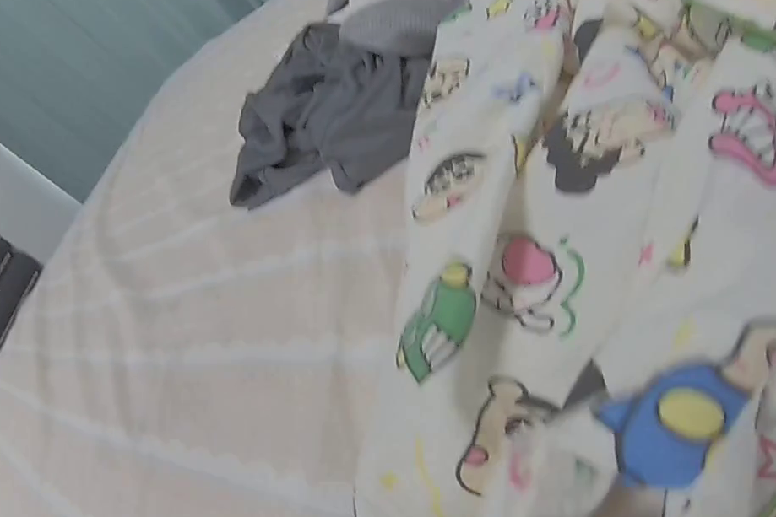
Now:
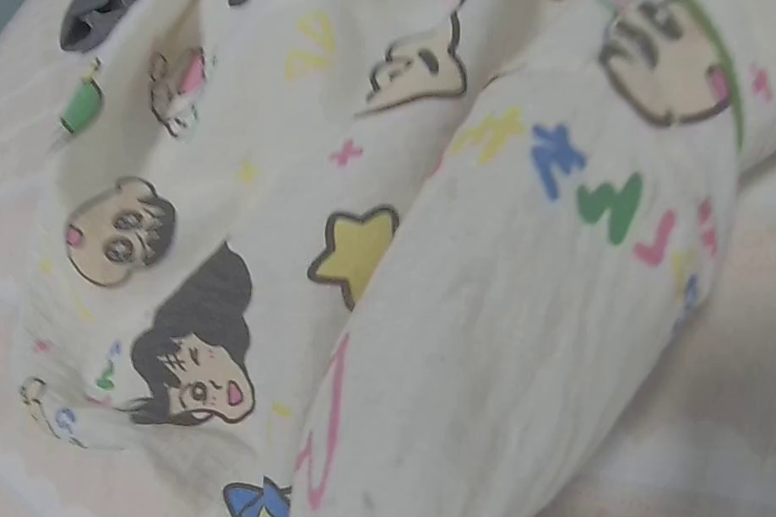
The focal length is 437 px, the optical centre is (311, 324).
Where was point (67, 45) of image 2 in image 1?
[236, 200]
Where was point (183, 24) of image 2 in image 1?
[511, 212]
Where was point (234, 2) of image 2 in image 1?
[566, 189]
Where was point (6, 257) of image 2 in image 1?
[244, 439]
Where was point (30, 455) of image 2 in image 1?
out of view
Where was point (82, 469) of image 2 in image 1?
out of view
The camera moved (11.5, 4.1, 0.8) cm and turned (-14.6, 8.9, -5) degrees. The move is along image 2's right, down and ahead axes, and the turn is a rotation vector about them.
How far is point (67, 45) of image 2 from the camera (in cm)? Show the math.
In image 1: (236, 200)
Lens distortion: too large to triangulate
Depth ≈ 33.0 cm
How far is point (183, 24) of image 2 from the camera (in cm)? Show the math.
In image 1: (511, 212)
Lens distortion: too large to triangulate
Depth ≈ 15.5 cm
